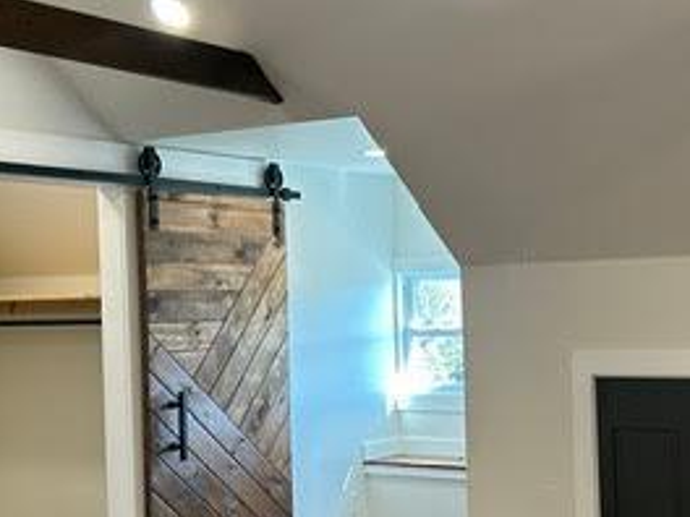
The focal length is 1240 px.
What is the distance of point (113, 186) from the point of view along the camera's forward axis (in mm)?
5457

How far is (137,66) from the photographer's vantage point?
4456 millimetres

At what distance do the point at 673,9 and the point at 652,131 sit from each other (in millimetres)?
639

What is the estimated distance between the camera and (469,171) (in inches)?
192

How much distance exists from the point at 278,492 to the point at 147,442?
3.12ft

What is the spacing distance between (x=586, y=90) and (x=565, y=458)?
5.41 ft

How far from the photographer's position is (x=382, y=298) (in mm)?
7035

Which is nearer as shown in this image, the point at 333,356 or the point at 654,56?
the point at 654,56

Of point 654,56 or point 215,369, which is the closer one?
point 654,56

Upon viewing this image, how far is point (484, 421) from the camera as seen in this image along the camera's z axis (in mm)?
5313

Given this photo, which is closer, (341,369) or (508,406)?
(508,406)

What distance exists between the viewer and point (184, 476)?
5.58 meters

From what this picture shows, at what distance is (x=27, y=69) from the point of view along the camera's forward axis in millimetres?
5151

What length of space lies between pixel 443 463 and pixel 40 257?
2446 mm

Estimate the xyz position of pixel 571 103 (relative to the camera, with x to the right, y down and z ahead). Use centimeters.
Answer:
(80, -55, 435)

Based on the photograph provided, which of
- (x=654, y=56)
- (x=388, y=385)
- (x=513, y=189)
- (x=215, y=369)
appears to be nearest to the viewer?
(x=654, y=56)

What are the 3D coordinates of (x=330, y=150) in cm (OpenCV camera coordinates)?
(-7, -54, 621)

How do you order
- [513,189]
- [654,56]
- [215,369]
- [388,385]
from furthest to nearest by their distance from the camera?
[388,385], [215,369], [513,189], [654,56]

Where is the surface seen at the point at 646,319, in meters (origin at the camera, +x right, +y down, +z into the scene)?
(1.22, 0.25, 4.91)

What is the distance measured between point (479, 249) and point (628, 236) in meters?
0.69

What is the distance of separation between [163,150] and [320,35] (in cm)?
134

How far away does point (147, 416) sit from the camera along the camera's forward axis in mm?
5434

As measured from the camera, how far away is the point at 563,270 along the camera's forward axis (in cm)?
511
